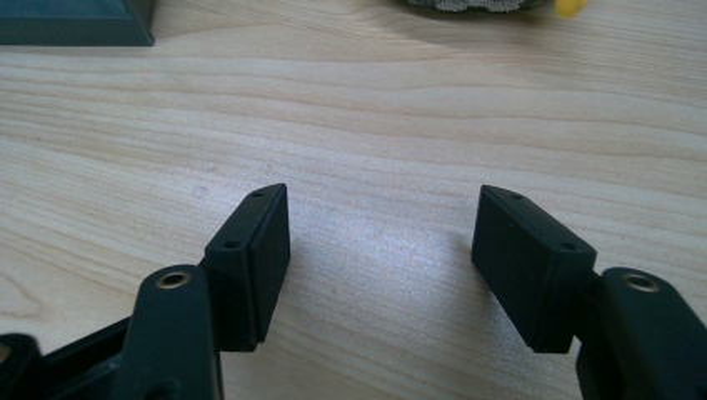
Prompt: Tell me whether the point at (562, 239) is closer to the camera than the point at (599, 194).
[A] No [B] Yes
Response: B

Prompt: Let me know the depth of the point at (632, 205).
[A] 11.8 centimeters [B] 1.2 centimeters [C] 5.5 centimeters [D] 2.5 centimeters
Response: A

Prompt: What's the range from the camera to the point at (64, 287)?
[A] 10.4 centimeters [B] 16.0 centimeters [C] 24.7 centimeters
Response: A

Prompt: How far is the point at (214, 72) from me, looking through this camera?
[A] 6.7 centimeters [B] 14.5 centimeters
Response: B

Prompt: Depth estimate for the point at (519, 19), please.
[A] 9.5 centimeters [B] 16.3 centimeters
Response: B

Prompt: From the camera, how far is the point at (391, 250)?
[A] 15.5 centimeters [B] 11.0 centimeters
Response: B

